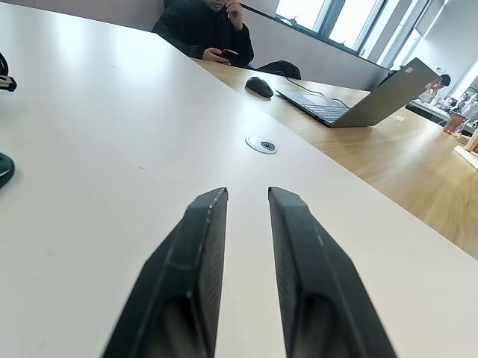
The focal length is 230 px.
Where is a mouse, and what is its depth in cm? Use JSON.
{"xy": [256, 83], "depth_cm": 66.5}
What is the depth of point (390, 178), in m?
0.430
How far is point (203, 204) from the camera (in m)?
0.079
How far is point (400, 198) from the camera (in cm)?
38.2
